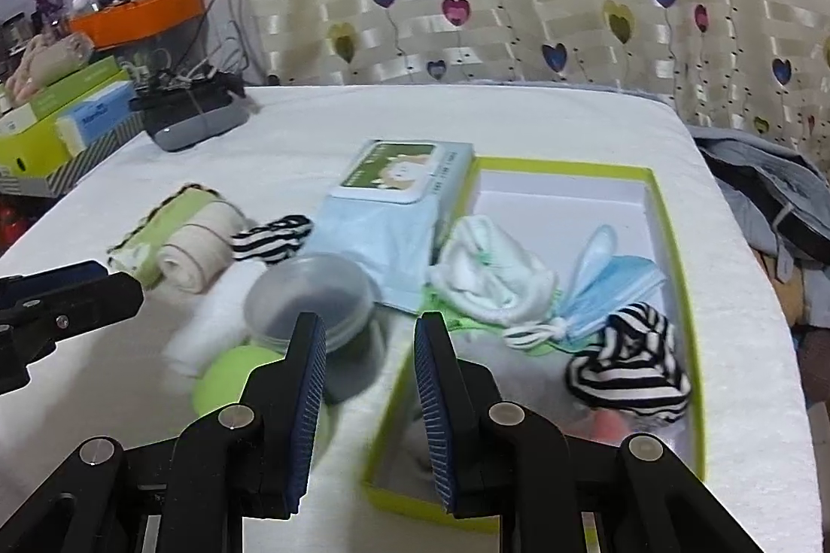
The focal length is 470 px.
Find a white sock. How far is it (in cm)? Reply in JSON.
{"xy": [489, 271], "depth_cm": 23.1}
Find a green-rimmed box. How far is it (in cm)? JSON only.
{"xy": [676, 284], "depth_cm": 23.3}
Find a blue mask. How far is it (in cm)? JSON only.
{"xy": [609, 282], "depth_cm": 23.6}
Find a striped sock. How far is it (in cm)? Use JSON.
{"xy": [632, 369], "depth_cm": 18.4}
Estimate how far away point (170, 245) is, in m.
0.325
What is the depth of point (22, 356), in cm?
10.9
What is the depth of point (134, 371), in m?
0.283
